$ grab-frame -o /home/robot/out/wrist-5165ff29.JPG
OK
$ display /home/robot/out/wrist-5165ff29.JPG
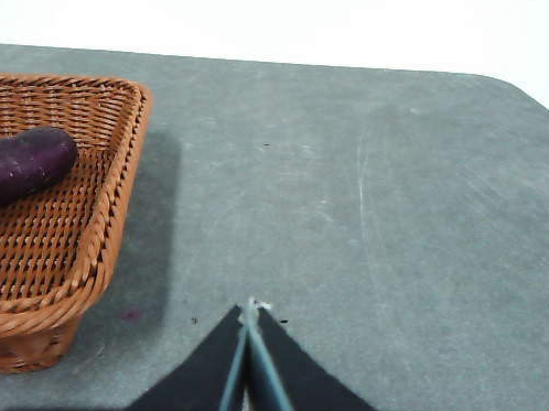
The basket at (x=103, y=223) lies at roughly 25.1 centimeters from the camera.
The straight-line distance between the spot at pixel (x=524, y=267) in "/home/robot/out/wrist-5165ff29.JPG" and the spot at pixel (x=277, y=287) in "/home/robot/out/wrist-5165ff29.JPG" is 18.5 centimeters.
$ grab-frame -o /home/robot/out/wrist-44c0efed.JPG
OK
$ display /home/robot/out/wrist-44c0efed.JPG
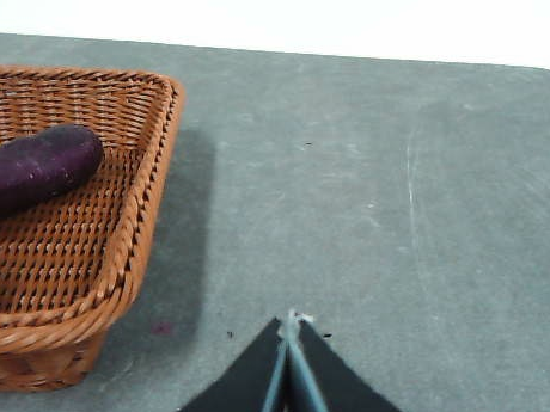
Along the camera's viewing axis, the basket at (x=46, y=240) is 32.7 centimeters out.
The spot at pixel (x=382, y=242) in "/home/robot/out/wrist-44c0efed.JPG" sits 37.2 centimeters from the camera.
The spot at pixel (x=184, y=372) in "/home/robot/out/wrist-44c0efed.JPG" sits 26.7 centimeters from the camera.
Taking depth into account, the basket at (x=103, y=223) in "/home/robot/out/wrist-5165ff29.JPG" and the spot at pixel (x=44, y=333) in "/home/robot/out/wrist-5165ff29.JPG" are 6.0 centimeters apart.
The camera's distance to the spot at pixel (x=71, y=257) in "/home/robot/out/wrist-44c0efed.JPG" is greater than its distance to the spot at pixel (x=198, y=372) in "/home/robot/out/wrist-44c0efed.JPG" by 5.0 centimeters.
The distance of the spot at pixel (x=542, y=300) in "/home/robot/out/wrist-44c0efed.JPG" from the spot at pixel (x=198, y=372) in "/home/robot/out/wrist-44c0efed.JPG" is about 21.5 centimeters.
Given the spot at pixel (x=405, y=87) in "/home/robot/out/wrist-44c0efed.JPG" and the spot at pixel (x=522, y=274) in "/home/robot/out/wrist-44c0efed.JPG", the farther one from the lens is the spot at pixel (x=405, y=87) in "/home/robot/out/wrist-44c0efed.JPG".
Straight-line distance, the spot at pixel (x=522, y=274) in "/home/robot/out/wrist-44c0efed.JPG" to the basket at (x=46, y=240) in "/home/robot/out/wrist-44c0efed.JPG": 30.1 centimeters.
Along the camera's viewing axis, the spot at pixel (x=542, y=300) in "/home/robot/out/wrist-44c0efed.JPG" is 33.0 centimeters out.
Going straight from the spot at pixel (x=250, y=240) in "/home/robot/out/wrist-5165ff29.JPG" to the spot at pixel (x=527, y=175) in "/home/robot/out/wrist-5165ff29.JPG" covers 29.8 centimeters.
